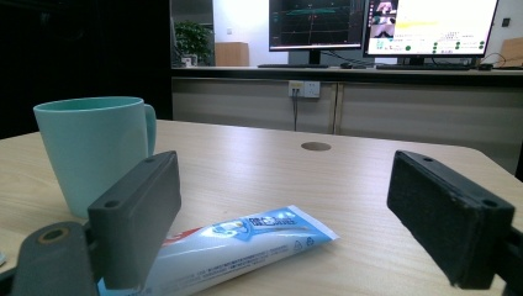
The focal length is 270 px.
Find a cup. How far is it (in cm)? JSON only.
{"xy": [96, 130], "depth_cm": 21.5}
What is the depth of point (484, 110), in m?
1.220
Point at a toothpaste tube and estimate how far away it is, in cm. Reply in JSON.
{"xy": [215, 252], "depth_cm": 16.5}
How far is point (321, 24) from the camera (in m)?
1.656
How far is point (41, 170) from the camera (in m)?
0.348
